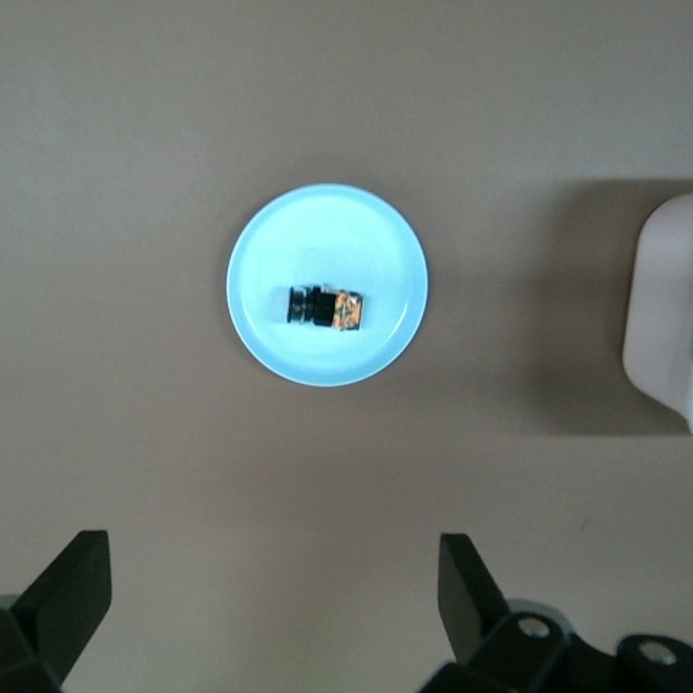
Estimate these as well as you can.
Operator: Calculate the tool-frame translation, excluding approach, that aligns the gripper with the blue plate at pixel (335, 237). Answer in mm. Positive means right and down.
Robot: [34, -138]
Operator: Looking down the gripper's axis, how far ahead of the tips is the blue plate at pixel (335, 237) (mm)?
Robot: 371
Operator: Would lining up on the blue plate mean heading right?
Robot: Yes
